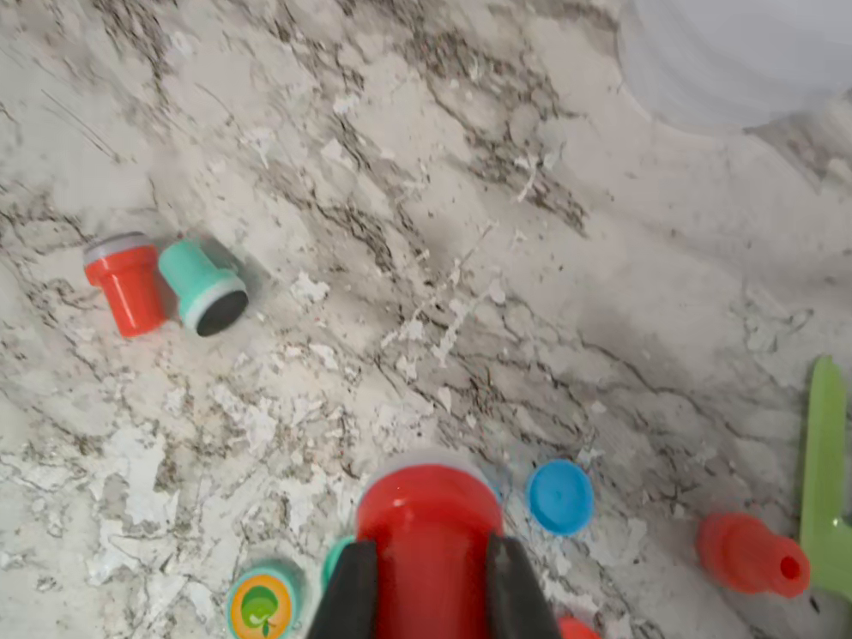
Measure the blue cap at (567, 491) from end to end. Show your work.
Real size ~ 2.6 cm
Edge pixels: (537, 521), (585, 474)
Size in pixels = sqrt((585 - 537)**2 + (521 - 474)**2) = 67 px
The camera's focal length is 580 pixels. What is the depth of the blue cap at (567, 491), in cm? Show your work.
Distance = focal length * real size / size in pixels = 580 * 2.6 / 67 = 22.5 cm
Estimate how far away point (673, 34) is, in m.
0.236
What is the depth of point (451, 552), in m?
0.084
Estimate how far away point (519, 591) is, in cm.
8.0
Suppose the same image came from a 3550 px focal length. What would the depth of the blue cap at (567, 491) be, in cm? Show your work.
Distance = focal length * real size / size in pixels = 3550 * 2.6 / 67 = 137.8 cm
